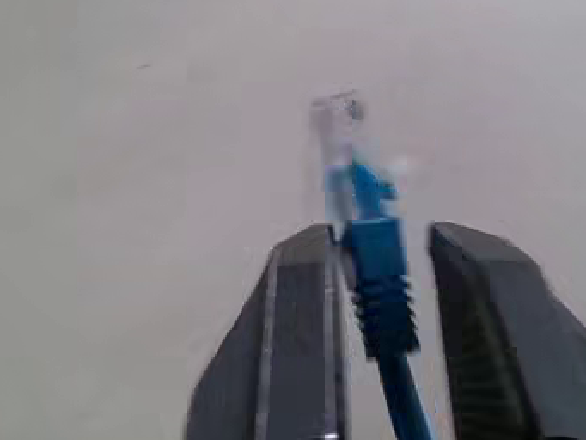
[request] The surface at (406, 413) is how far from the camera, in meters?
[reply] 0.093 m
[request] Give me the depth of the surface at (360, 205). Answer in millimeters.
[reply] 101 mm
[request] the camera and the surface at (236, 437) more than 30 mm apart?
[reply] Yes
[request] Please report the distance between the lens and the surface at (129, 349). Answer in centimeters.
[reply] 14.2 cm
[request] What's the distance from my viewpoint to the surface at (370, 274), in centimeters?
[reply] 9.4 cm
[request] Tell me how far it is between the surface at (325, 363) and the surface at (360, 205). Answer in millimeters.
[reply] 38 mm
